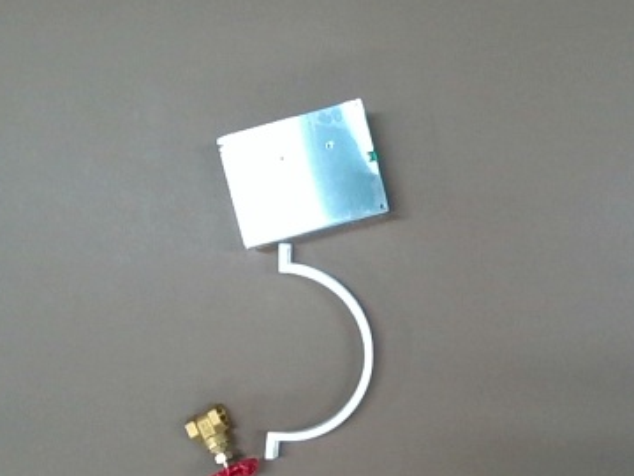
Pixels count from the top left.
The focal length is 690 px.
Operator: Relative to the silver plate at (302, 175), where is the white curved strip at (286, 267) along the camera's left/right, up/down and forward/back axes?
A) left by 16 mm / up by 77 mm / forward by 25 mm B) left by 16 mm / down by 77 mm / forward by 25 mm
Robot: B
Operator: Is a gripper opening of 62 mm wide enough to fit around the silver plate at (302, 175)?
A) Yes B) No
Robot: B
